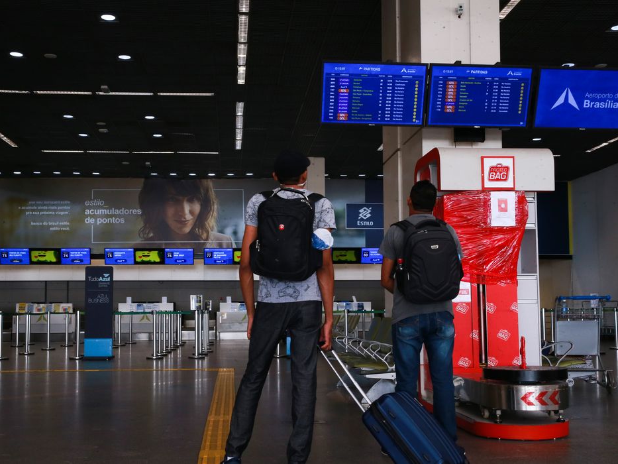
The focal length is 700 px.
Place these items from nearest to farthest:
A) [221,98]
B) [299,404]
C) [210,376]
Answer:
1. [299,404]
2. [210,376]
3. [221,98]

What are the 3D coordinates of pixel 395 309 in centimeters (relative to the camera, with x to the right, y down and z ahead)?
(53, 48, 430)

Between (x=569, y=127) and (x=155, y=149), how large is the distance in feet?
36.5

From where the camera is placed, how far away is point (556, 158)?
17.3 meters

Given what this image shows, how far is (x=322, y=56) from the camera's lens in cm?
1036

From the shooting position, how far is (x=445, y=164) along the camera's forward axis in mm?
5734

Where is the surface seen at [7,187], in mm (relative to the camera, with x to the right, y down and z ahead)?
(-8595, -1275, 19625)

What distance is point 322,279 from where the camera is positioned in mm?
3513

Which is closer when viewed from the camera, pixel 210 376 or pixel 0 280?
pixel 210 376

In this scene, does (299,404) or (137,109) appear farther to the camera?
(137,109)

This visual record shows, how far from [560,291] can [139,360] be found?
13.7 metres

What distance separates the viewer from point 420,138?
260 inches

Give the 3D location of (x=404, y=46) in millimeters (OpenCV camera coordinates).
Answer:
(990, -1931, 7259)

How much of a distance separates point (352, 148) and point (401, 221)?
39.5 ft

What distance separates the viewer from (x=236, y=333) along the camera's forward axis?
60.8 feet

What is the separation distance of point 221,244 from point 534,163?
14440 millimetres

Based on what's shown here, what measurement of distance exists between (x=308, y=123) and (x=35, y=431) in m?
9.80

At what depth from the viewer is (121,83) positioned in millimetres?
11275

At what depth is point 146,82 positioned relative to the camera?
11278mm

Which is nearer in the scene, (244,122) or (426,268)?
(426,268)

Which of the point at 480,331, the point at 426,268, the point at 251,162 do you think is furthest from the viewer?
the point at 251,162

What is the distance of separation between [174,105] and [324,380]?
20.6 ft

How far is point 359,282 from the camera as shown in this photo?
20.5 metres
